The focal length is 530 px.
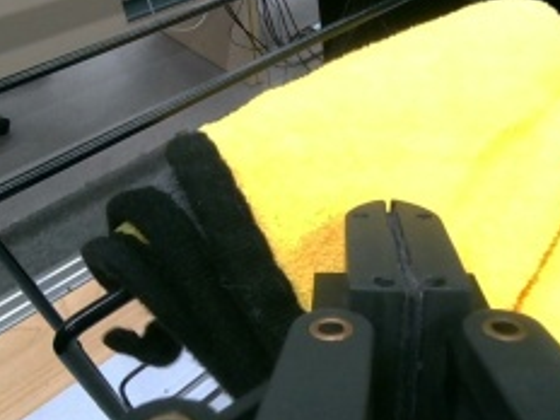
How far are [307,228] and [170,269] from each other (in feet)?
0.11

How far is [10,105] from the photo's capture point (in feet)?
5.88

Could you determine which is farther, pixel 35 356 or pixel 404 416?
pixel 35 356

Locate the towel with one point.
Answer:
(450, 155)

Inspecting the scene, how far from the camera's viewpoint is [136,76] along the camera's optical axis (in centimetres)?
188.8

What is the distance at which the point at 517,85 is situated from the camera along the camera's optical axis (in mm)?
151

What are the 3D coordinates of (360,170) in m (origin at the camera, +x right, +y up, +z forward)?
(0.021, 0.010, 0.133)

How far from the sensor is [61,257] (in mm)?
1318

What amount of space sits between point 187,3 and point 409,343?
5.140 ft

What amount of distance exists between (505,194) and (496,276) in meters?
0.02

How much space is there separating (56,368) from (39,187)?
1.19 meters

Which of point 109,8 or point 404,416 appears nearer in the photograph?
point 404,416

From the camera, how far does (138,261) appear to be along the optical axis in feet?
0.41

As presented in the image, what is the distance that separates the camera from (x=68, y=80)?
188.1 centimetres

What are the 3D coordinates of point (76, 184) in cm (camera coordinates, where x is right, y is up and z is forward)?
(-55.2, 6.9, 149.8)

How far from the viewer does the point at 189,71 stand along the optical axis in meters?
1.89

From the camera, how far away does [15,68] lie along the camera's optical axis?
1.31 meters

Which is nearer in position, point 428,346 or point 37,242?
point 428,346
